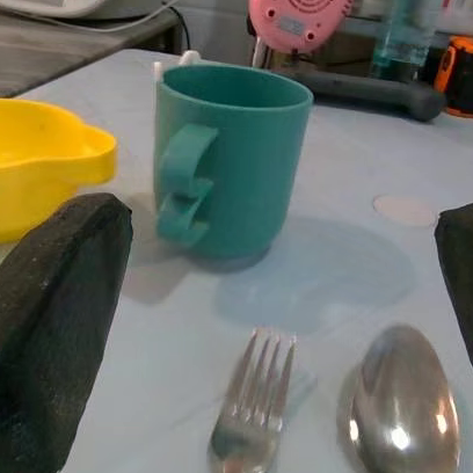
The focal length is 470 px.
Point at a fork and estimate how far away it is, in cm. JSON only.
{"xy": [249, 421], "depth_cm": 17.1}
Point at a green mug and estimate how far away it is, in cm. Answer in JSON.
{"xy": [227, 159], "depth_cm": 22.6}
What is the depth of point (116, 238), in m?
0.09
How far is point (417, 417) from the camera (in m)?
0.17
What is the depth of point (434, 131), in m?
0.54
